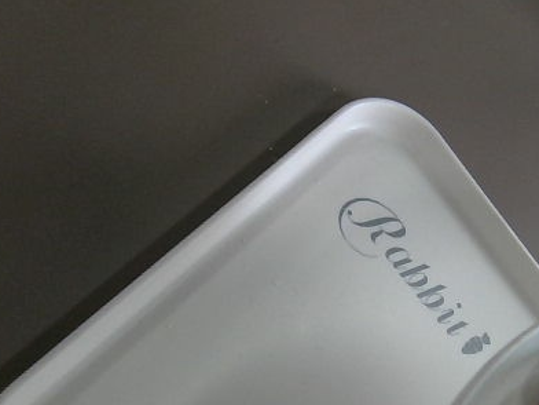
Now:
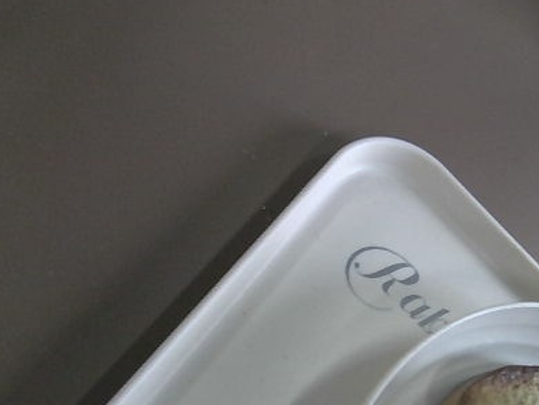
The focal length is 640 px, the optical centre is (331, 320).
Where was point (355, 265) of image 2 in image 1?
[348, 212]
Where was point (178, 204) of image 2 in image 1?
[194, 134]
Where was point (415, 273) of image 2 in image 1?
[402, 228]
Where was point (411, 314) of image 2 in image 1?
[395, 264]
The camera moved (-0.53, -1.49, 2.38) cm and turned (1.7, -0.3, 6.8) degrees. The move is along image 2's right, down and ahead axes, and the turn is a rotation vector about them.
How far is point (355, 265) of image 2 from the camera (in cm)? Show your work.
Same point in image 1: (348, 212)
Lens distortion: small
With the camera's turn undone = (348, 212) rotated by (-1.7, 0.3, -6.8) degrees = (340, 230)
Disparity in y = 230 - 265 = -35 px
Pixels from centre = 230 - 320 = -90 px
Depth = (focal length * move down - pixels from centre * move ahead) / disparity = (640 * (-1.49) - (-90) * 2.38) / (-35) = (-953.6 - (-214.2)) / (-35) = -739.4 / (-35) = 21.1 cm
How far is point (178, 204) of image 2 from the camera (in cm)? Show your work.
Same point in image 1: (194, 134)
Lens distortion: small
With the camera's turn undone = (194, 134) rotated by (-1.7, 0.3, -6.8) degrees = (179, 172)
Disparity in y = 172 - 204 = -32 px
Pixels from centre = 172 - 320 = -148 px
Depth = (focal length * move down - pixels from centre * move ahead) / disparity = (640 * (-1.49) - (-148) * 2.38) / (-32) = (-953.6 - (-352.24)) / (-32) = -601.36 / (-32) = 18.8 cm
